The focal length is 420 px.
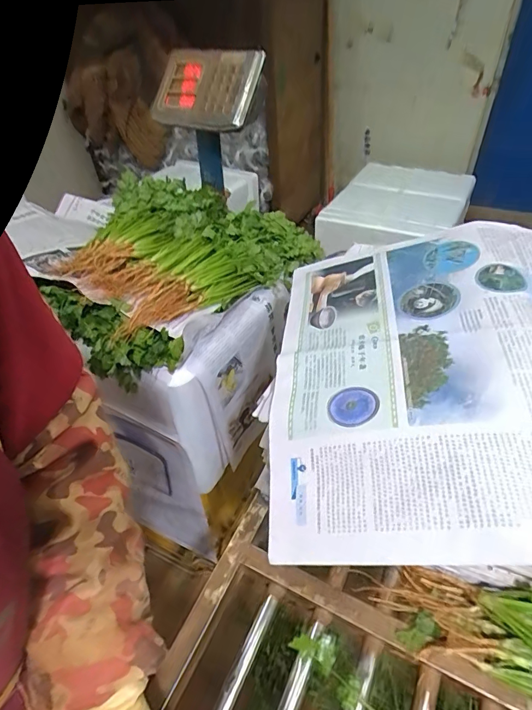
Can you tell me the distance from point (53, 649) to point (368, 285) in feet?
1.48

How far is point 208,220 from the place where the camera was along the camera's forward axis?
74.6 cm

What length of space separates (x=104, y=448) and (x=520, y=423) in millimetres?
334

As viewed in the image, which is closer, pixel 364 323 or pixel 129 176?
pixel 364 323

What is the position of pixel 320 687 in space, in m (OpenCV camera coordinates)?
(0.133, 0.814, 1.023)

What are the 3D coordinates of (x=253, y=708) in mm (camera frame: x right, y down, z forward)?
(-31, 879, 1040)

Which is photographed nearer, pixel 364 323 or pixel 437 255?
pixel 364 323

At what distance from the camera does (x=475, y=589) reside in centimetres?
44.5

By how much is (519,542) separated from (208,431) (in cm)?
46.1

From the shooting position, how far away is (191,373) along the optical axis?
22.81 inches

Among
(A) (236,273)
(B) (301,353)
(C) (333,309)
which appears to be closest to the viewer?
(B) (301,353)

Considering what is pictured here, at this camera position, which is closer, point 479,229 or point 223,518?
point 479,229

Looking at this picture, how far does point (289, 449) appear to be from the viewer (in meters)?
0.37

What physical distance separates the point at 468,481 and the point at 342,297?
0.858 ft

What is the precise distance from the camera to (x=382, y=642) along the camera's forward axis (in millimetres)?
446

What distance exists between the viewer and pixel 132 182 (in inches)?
33.85

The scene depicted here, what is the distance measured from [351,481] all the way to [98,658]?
0.737 feet

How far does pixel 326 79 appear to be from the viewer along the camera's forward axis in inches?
91.90

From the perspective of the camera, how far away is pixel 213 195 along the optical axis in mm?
798

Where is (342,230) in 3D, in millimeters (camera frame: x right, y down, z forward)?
(358, -587, 1960)

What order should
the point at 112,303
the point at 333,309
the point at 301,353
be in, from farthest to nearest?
the point at 112,303
the point at 333,309
the point at 301,353

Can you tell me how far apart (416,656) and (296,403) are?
292mm

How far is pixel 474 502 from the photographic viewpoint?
28.7cm
